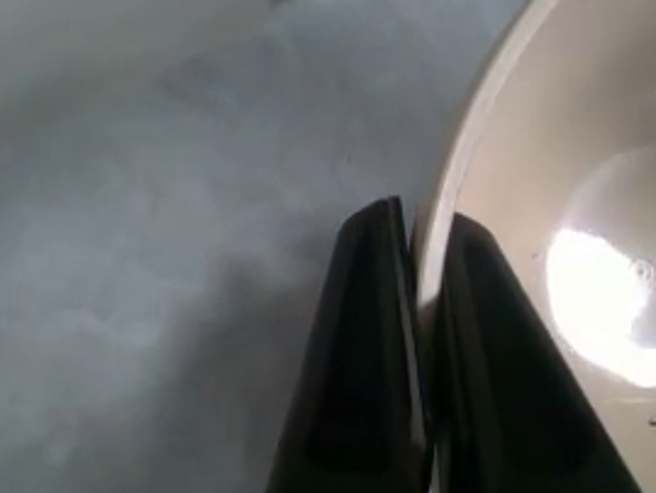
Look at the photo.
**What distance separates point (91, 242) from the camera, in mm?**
Approx. 682 mm.

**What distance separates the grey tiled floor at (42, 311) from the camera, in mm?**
Approx. 677 mm.

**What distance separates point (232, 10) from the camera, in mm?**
Approx. 573 mm.

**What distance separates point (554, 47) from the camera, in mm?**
Approx. 129 mm.

